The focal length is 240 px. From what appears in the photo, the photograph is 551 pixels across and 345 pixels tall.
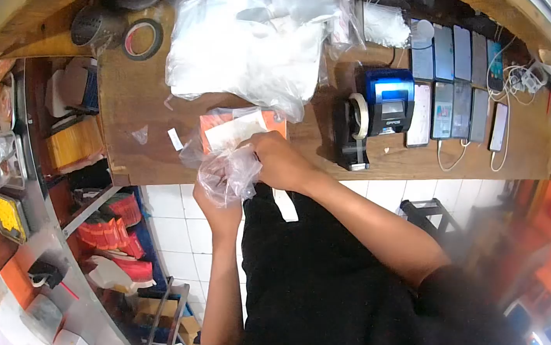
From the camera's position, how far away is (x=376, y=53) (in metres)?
0.480

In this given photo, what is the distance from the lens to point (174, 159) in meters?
0.566

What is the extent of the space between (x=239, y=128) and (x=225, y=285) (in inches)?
10.79

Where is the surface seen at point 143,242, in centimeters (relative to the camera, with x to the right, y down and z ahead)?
(-90.7, 46.3, 140.5)

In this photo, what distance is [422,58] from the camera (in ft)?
1.548

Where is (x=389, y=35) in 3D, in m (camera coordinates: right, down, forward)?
(0.230, -0.285, 0.392)

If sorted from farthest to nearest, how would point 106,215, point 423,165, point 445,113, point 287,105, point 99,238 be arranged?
1. point 106,215
2. point 99,238
3. point 423,165
4. point 445,113
5. point 287,105

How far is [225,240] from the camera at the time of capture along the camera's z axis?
1.264 ft

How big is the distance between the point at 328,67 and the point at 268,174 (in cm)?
30.7

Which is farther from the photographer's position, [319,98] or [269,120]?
[319,98]

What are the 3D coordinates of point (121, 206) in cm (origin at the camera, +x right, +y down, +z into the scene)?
(-92.7, 19.1, 121.1)

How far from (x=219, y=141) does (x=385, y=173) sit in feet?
1.429

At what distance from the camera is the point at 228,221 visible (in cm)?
38.7

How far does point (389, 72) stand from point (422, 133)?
0.214 meters

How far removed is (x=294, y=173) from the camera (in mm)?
334

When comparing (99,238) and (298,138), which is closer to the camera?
(298,138)

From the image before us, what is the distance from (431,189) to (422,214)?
0.228 m

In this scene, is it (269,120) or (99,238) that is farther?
(99,238)

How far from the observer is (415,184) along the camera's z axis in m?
1.533

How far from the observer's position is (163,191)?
1.760 metres

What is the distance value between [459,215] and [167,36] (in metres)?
2.415

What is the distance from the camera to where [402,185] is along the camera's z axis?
1.511 metres

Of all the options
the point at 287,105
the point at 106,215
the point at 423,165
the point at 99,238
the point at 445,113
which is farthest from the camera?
the point at 106,215
